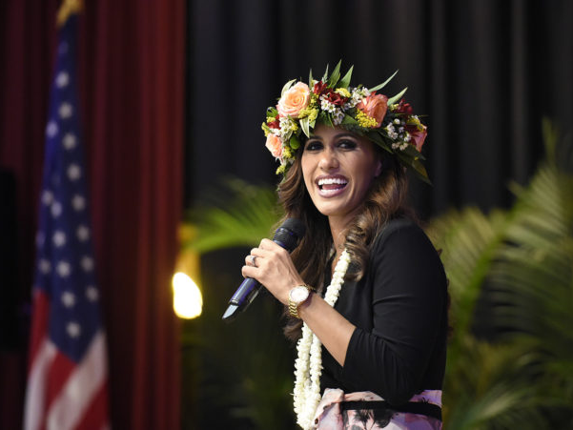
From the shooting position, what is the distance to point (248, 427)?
8.24 meters

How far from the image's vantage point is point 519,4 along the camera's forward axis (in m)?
7.62

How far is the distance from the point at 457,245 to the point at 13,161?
3520 millimetres

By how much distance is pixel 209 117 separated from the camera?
8437 millimetres

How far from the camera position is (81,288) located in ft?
26.0

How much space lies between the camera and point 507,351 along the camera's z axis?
6880 millimetres

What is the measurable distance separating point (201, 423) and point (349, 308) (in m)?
5.39

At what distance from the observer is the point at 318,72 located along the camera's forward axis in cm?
802

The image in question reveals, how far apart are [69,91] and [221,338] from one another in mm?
1542

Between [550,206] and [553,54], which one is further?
[553,54]

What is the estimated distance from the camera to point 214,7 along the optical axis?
8.45 metres

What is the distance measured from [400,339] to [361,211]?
0.54 m

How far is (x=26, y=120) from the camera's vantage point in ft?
30.3

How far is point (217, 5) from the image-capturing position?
8.44 metres

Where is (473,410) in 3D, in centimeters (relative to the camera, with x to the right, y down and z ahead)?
(74, 77, 620)

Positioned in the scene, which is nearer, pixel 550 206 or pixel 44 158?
pixel 550 206

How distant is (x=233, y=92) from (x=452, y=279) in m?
2.47

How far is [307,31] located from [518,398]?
2645mm

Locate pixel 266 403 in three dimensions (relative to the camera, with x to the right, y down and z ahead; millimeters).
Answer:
(-94, 890, 7422)

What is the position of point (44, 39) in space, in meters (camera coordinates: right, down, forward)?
(-1.44, -1.05, 9.37)

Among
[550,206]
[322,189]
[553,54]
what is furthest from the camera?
[553,54]

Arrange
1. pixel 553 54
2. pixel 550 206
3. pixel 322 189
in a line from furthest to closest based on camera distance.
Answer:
1. pixel 553 54
2. pixel 550 206
3. pixel 322 189
